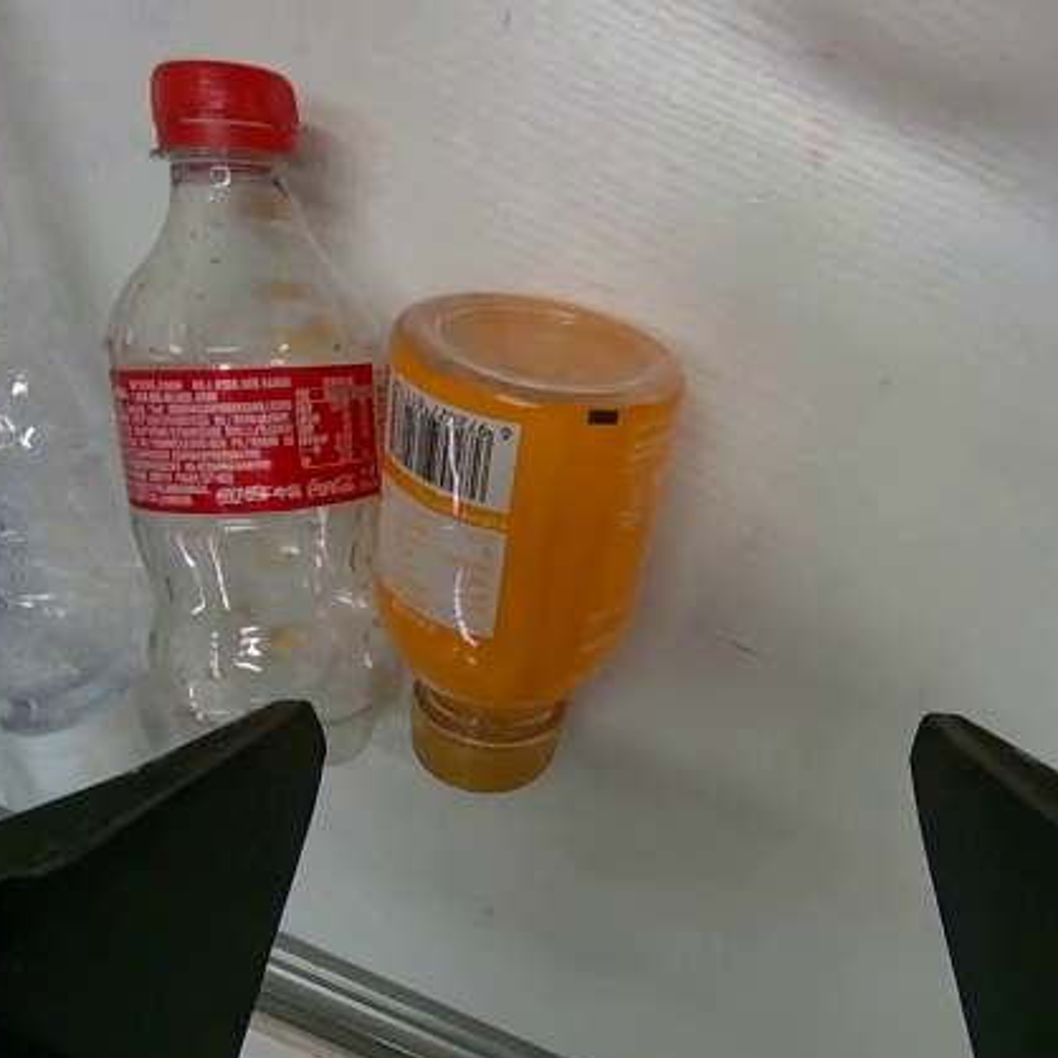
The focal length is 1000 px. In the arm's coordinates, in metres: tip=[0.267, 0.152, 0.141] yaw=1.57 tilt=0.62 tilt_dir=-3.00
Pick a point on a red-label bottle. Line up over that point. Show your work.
Red-label bottle: at (239, 456)
Spot straight below the gripper: (679, 559)
Offset right in the image: about -0.091 m
Offset up in the image: about 0.032 m
Image right, in the arm's axes = (cos(yaw), sin(yaw)) = (cos(1.57), sin(1.57)) = (0.001, 1.000)
Image up, in the arm's axes = (-sin(yaw), cos(yaw)) = (-1.000, 0.001)
Move = offset right * image right + offset up * image up = -0.091 * (0.001, 1.000) + 0.032 * (-1.000, 0.001) = (-0.032, -0.091) m
Target = tip + move = (0.267, 0.152) + (-0.032, -0.091) = (0.235, 0.061) m
Distance to move = sqrt((-0.032)^2 + (-0.091)^2) = 0.096 m
Lined up before the move (within 0.02 m)? 0.096 >= 0.02, so no
